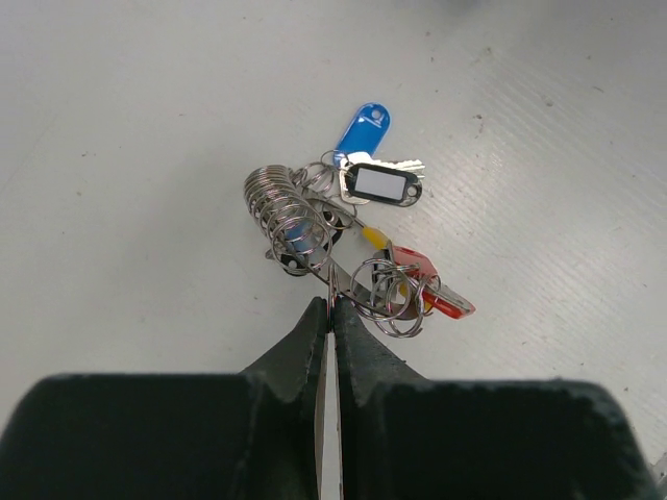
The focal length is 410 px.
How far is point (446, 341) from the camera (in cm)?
25.5
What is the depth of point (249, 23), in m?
0.271
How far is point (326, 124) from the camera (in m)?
0.265
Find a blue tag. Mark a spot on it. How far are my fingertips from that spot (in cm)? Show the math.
Where the fingertips would meet: at (334, 303), depth ≈ 14.9 cm
Blue tag: at (369, 125), depth ≈ 26.1 cm
Forward = object depth - fingertip depth = 26.1 - 14.9 = 11.2 cm
Right of the fingertips ≈ 2.3 cm
Down from the fingertips ≈ -10.0 cm
Distance = √(forward² + right² + down²) = √(11.2² + 2.3² + (-10.0)²) = 15.2 cm
